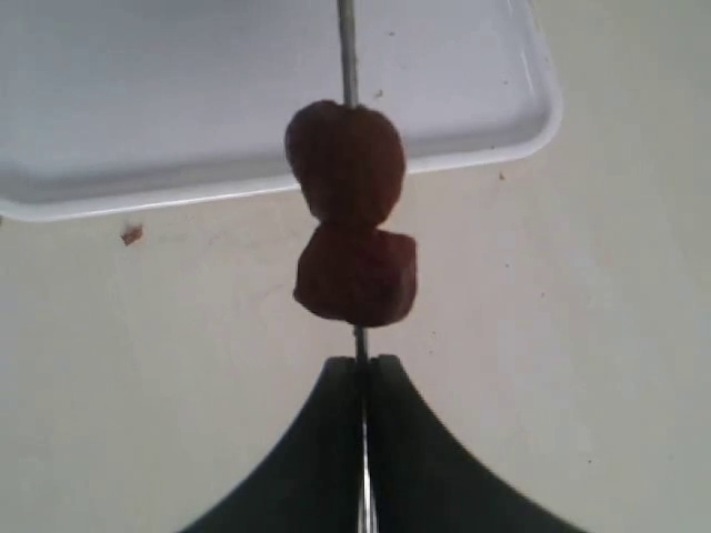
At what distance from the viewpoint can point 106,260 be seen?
0.713 feet

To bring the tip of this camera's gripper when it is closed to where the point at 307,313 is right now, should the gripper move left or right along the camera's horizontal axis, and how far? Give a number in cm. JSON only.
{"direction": "left", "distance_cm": 2.1}

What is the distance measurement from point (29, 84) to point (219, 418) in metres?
0.15

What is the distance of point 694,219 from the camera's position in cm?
27.4

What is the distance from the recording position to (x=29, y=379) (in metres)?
0.20

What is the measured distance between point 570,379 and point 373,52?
17.3 centimetres

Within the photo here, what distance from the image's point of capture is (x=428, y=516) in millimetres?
62

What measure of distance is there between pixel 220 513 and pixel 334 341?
0.16 metres

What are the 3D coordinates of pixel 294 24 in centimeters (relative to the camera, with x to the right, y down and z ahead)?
(-2.7, -10.2, 25.4)

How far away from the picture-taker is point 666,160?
0.28m

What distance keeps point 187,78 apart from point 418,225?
120 mm

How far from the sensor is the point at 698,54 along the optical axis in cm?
29.9

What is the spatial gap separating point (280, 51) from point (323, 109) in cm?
16.1

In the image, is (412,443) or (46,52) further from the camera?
(46,52)

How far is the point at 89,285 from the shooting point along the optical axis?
0.21 m

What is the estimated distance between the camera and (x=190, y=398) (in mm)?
211

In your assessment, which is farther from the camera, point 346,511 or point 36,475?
point 36,475

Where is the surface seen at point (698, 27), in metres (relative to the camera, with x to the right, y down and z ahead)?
(0.190, -0.120, 0.304)

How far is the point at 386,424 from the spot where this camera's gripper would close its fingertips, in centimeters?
3.4

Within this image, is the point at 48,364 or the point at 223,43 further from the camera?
the point at 223,43

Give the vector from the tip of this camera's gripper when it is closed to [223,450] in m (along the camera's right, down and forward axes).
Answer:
(-0.051, 0.044, 0.089)

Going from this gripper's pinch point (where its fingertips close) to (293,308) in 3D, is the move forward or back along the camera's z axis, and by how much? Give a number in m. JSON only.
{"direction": "forward", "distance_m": 0.106}

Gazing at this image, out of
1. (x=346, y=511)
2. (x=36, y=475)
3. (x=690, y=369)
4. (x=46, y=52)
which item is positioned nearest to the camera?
(x=346, y=511)

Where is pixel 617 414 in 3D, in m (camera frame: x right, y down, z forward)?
(0.116, 0.074, 0.242)

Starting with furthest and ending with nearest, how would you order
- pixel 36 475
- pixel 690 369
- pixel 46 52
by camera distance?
pixel 690 369 > pixel 46 52 > pixel 36 475

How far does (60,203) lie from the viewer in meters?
0.21
